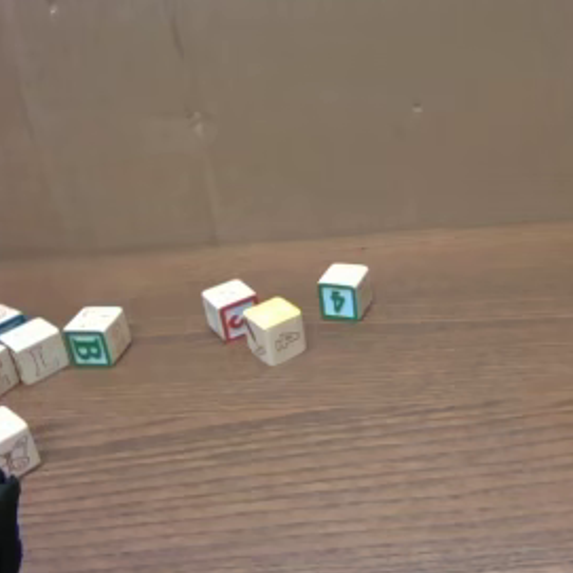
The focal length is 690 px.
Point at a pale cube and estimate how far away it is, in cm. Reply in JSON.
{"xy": [37, 343], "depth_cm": 45.0}
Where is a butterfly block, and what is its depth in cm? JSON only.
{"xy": [229, 297], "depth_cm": 47.8}
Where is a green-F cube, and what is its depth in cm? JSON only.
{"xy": [341, 288], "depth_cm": 48.5}
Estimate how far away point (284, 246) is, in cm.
63.0
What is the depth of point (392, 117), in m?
0.597
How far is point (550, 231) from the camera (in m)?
0.613
